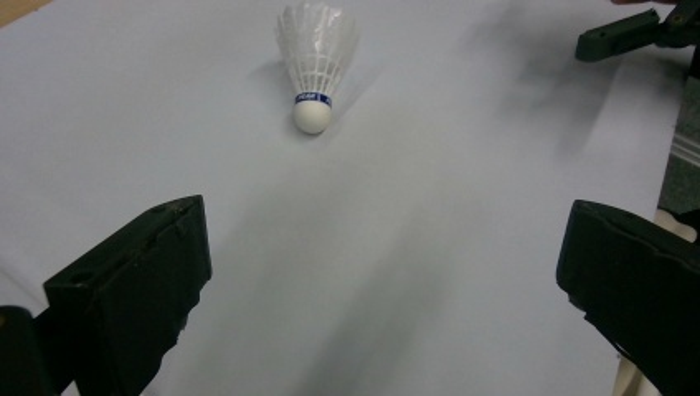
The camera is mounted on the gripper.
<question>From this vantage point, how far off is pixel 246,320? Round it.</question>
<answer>approx. 0.19m</answer>
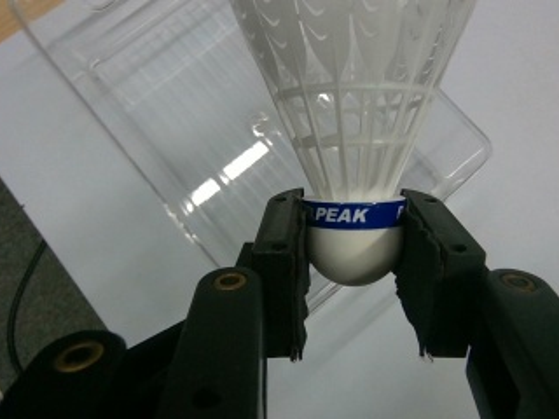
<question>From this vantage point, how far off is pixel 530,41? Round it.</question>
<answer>approx. 0.28m</answer>
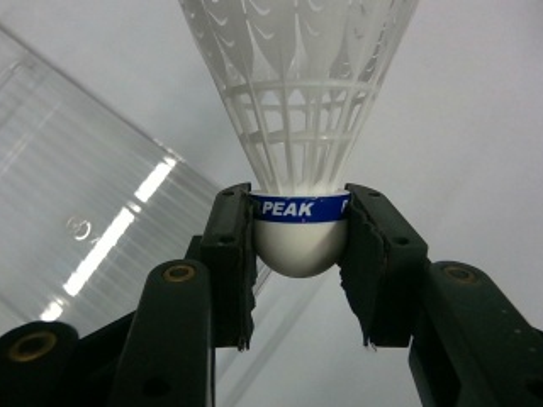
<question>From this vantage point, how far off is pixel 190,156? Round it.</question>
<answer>approx. 0.27m</answer>
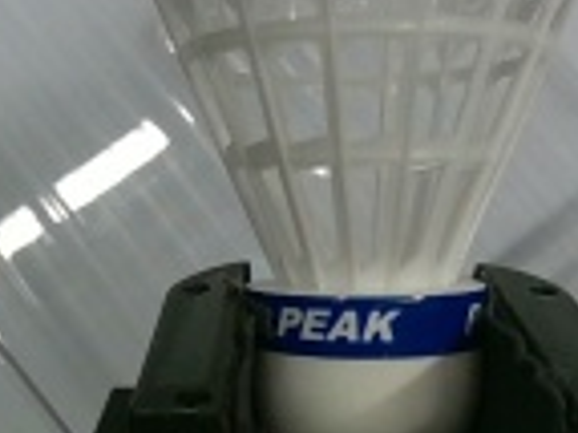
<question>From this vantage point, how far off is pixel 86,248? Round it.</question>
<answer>approx. 0.23m</answer>
